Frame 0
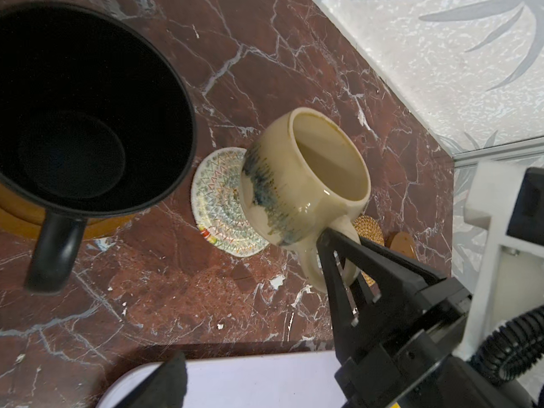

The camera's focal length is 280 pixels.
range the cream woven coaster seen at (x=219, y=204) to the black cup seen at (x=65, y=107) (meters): 0.131
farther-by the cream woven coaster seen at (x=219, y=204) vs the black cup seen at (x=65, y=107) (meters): 0.073
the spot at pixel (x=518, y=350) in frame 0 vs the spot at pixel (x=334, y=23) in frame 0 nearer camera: spot at pixel (x=518, y=350) in frame 0
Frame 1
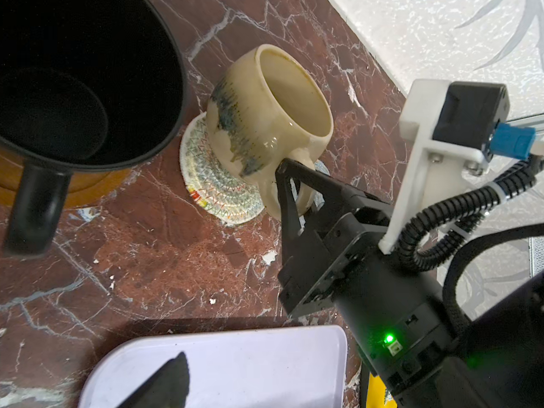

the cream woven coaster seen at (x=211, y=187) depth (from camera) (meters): 0.283
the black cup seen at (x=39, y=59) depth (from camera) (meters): 0.200
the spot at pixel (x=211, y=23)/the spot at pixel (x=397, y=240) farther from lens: spot at pixel (x=211, y=23)
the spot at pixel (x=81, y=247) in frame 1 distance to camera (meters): 0.224
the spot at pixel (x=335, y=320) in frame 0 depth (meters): 0.178
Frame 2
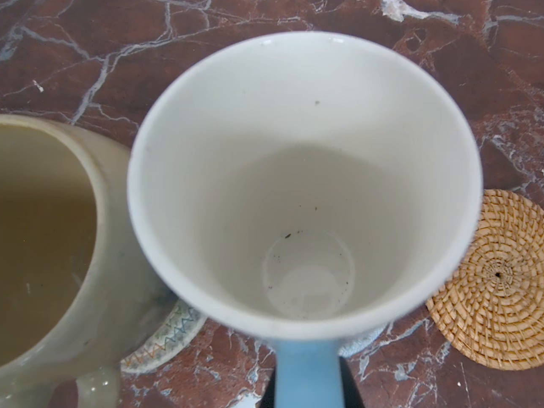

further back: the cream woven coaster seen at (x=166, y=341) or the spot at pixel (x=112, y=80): spot at pixel (x=112, y=80)
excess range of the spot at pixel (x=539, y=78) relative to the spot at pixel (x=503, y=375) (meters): 0.042
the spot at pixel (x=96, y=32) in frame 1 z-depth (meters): 0.177
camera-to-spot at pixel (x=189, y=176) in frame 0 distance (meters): 0.282
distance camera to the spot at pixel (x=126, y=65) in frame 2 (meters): 0.238
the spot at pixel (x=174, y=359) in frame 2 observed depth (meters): 0.182
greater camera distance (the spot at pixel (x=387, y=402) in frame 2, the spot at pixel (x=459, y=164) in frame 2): spot at pixel (x=387, y=402) in frame 2
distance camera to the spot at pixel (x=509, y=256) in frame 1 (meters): 0.625
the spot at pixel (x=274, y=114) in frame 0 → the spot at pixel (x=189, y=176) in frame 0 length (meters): 0.131
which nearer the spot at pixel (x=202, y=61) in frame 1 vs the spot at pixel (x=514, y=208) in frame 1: spot at pixel (x=202, y=61) in frame 1
